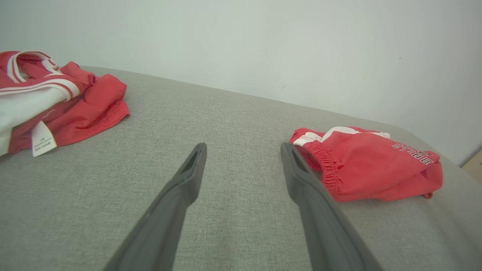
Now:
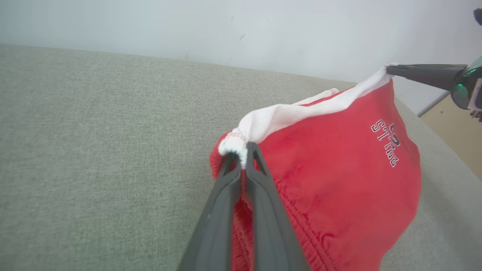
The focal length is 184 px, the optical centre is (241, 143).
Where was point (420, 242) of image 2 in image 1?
[416, 198]
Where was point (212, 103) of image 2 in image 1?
[268, 109]
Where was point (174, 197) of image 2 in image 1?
[253, 134]
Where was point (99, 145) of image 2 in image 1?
[219, 113]
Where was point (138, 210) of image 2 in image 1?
[238, 134]
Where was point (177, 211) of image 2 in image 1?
[255, 139]
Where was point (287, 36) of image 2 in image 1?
[317, 85]
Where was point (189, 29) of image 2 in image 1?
[251, 80]
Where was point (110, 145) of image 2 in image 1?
[224, 114]
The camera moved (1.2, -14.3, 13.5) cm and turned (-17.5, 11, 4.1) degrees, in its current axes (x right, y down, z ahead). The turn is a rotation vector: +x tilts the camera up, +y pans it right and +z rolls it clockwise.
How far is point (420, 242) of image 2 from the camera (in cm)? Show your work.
Match in image 1: (416, 198)
Lens distortion: too large to triangulate
Depth ≈ 20.3 cm
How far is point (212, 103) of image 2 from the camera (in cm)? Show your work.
Match in image 1: (268, 109)
Lens distortion: small
With the camera's turn undone = (268, 109) rotated by (17.5, -11, -4.1) degrees = (228, 45)
Shift in y = 45 - 103 = -58 px
Pixels from centre = 45 - 143 = -98 px
Depth = (focal length · move down - pixels from centre · move ahead) / shift = (184 · (-14.3) - (-98) · 13.5) / (-58) = (-2631.2 - (-1323)) / (-58) = -1308.2 / (-58) = 22.6 cm
